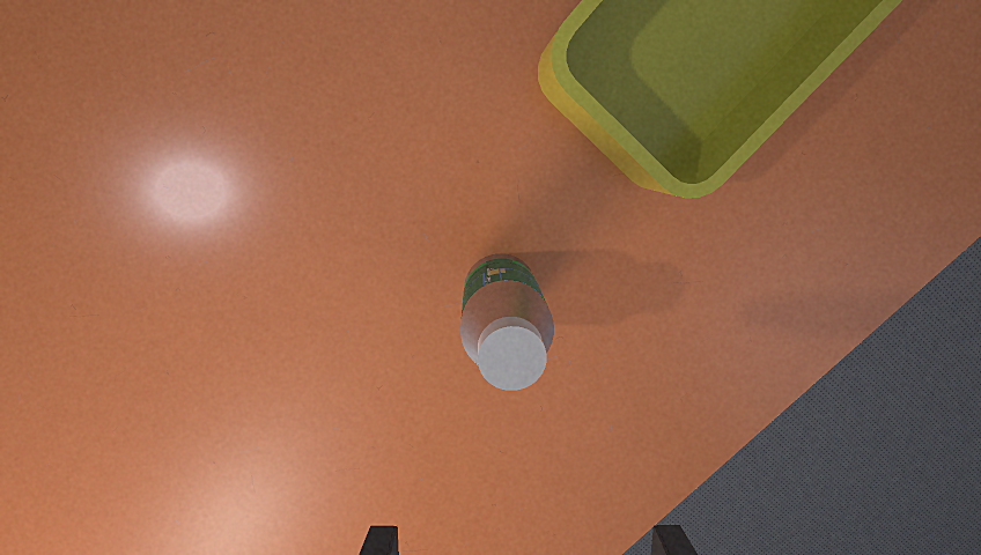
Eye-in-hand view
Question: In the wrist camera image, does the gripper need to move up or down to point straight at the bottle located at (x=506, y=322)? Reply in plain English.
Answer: Up from the camera's view.

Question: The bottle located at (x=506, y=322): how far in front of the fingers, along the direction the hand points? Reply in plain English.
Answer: Around 0.099 meters to go.

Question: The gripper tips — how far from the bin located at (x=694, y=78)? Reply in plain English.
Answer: It's 0.274 meters.

